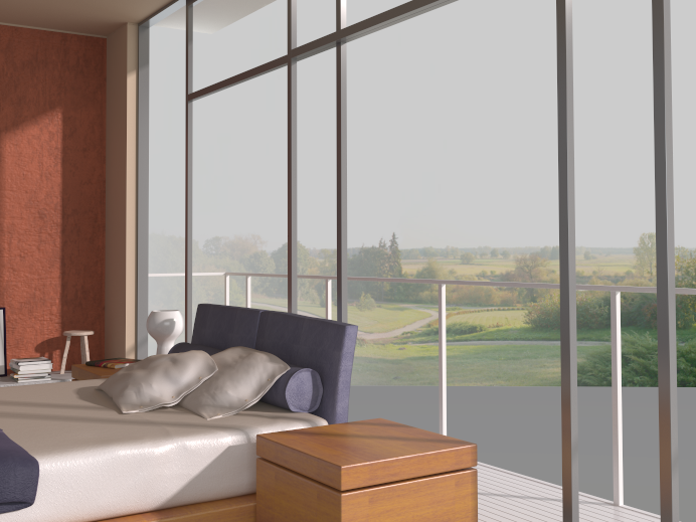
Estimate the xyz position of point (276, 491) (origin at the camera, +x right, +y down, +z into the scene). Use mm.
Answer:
(-256, 828, 3282)

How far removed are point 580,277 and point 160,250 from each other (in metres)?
11.5

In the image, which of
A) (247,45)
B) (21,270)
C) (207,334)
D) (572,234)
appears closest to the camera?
(572,234)

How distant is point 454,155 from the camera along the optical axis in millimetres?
23832

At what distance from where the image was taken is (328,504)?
9.70 feet

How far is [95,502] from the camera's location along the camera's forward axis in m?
3.21

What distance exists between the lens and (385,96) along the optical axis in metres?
24.1

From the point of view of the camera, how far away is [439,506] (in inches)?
122

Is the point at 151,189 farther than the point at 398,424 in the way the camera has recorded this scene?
Yes

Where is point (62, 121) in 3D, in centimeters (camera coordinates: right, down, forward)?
(-242, -119, 772)

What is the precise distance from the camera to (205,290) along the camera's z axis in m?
24.9

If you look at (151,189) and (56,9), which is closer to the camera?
(56,9)

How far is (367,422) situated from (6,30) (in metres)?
5.47

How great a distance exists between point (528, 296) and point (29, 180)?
17.7 m

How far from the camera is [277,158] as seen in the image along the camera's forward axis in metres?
24.5

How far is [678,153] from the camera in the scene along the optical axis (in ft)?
75.3

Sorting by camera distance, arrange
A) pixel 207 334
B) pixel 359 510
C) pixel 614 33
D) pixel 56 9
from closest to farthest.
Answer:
pixel 359 510 → pixel 207 334 → pixel 56 9 → pixel 614 33

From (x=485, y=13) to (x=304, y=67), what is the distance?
515cm

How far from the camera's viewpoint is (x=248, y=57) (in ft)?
80.8

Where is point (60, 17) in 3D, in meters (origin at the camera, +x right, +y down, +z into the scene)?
(-2.31, -1.97, 7.28)

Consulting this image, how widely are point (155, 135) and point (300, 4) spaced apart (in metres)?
5.41

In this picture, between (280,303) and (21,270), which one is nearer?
(21,270)

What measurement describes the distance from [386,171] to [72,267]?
16853 mm
